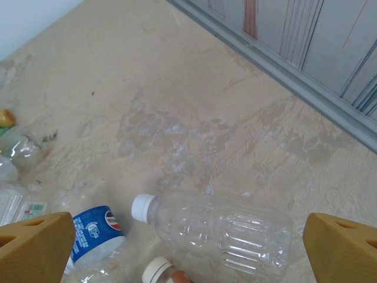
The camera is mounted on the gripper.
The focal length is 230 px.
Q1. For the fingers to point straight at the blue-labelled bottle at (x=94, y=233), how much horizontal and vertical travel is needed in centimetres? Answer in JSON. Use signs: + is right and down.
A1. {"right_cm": -10.0, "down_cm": 12.4}

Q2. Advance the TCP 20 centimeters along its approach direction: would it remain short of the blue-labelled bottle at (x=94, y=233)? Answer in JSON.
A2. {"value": false}

